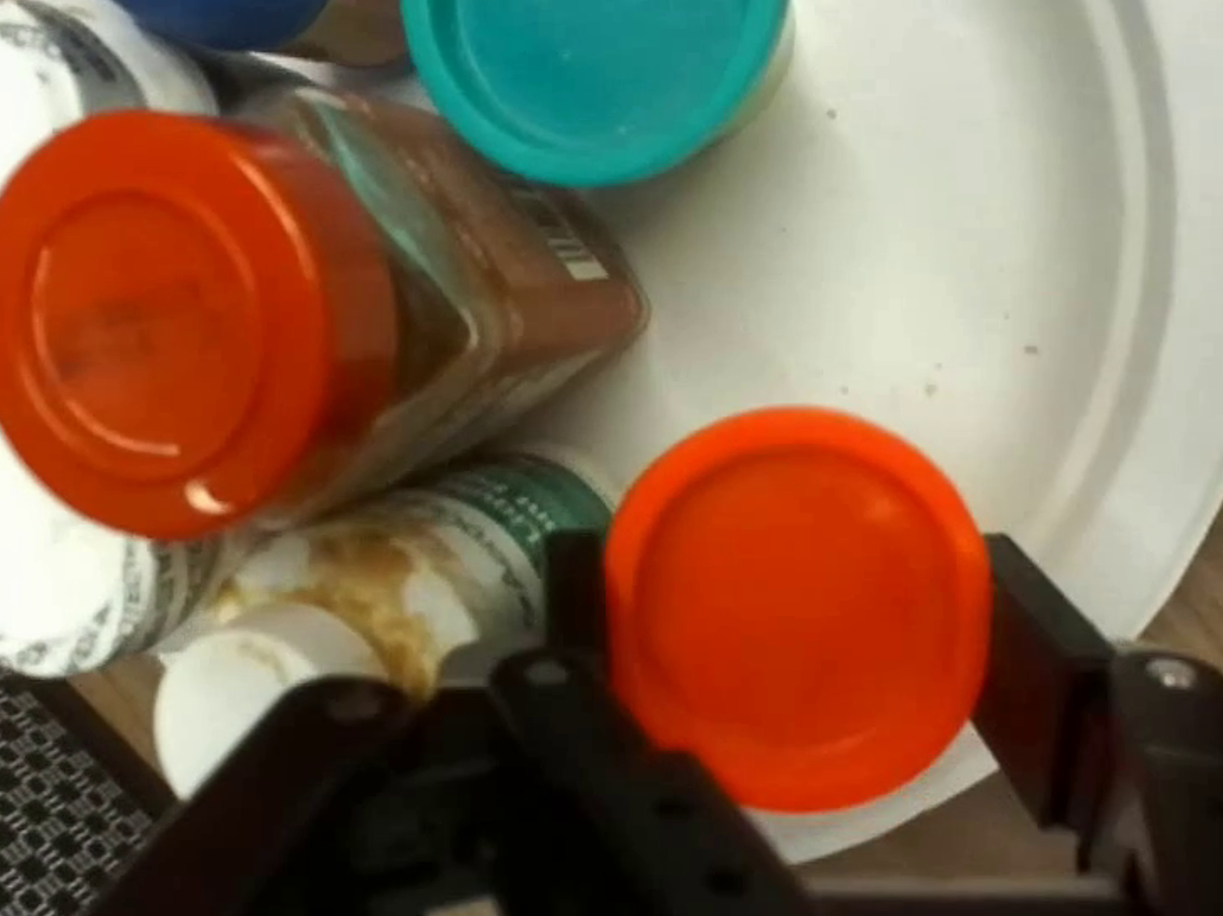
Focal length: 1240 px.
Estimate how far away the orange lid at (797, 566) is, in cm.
15.8
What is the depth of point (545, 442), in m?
0.22
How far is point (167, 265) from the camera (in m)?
0.12
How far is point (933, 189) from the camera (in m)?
0.20
